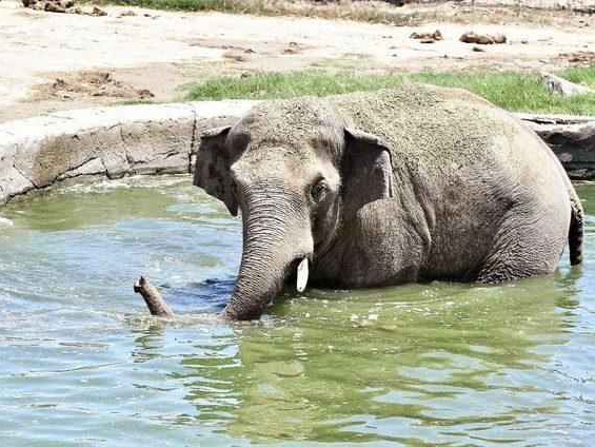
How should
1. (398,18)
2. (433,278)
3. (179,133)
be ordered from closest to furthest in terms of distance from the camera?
(433,278) → (179,133) → (398,18)

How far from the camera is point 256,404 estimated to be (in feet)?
38.8

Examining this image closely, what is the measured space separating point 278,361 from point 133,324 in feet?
4.12

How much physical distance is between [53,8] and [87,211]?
73.8 ft

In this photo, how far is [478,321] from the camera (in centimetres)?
1524

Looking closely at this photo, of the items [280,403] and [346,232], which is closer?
[280,403]

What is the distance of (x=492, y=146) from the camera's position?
16905 millimetres

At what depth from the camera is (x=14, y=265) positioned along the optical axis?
17.1 metres

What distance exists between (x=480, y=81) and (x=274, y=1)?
65.1ft

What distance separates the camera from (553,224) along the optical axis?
17.1 m

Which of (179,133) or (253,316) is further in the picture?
(179,133)

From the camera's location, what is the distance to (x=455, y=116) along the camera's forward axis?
1714 cm

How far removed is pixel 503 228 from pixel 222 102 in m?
8.80

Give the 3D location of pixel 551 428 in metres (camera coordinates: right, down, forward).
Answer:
(1.07, 0.86, 11.34)

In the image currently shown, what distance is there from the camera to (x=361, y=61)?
36.7 m

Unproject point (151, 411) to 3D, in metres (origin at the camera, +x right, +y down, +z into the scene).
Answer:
(-0.63, 0.80, 11.49)

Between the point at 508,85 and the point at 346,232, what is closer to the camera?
the point at 346,232

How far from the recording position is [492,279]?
56.2 feet

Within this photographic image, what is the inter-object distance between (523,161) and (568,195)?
2.99 ft

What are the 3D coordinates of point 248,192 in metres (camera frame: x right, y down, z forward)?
(-0.26, -0.16, 14.17)

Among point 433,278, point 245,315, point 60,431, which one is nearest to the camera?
point 60,431

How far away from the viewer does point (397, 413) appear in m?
11.6

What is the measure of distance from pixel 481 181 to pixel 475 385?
4335 millimetres
